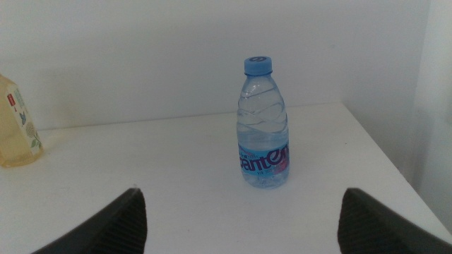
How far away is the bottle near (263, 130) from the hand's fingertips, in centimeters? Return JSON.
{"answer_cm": 25.8}

